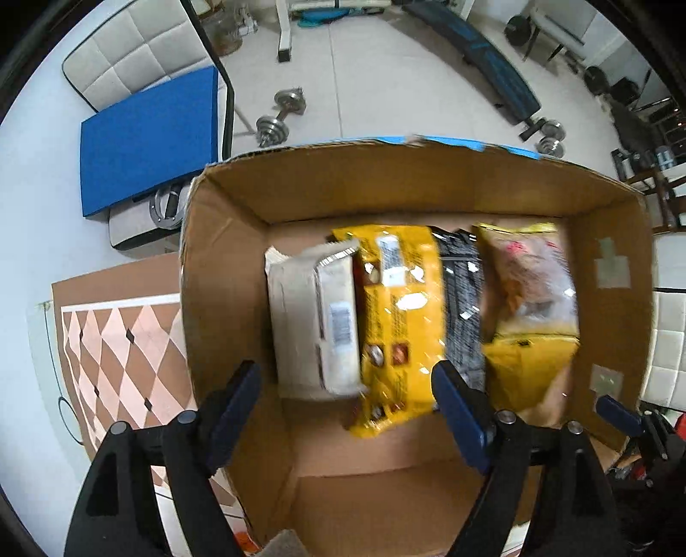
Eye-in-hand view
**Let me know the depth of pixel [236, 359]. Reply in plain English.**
Estimated at 140 mm.

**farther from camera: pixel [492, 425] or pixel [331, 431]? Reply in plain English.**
Pixel [331, 431] is the farther one.

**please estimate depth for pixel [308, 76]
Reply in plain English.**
It's about 909 mm away.

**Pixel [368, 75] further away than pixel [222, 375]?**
yep

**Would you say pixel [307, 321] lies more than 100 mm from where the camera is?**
yep

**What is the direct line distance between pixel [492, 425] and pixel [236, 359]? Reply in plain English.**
roughly 132 mm

